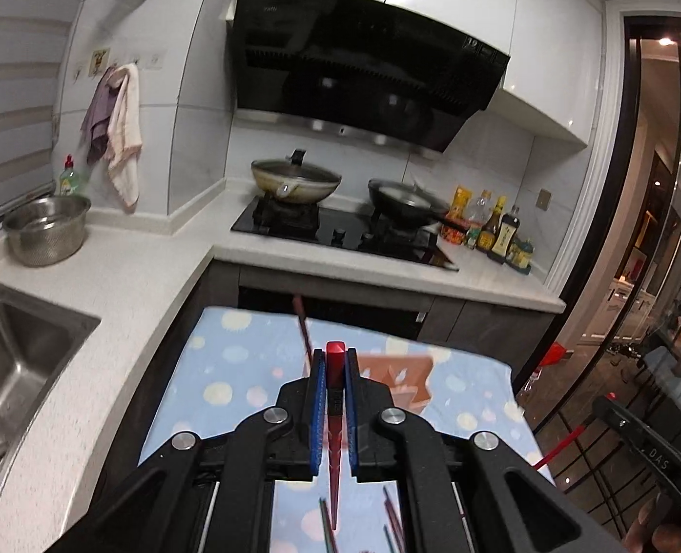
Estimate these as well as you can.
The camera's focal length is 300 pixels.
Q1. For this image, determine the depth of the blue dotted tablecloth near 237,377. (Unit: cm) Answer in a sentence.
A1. I'd estimate 46.2 cm.

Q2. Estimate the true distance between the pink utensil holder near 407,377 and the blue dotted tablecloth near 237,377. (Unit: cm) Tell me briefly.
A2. Looks like 27.8 cm.

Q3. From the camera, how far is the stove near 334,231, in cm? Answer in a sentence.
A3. I'd estimate 94.0 cm.

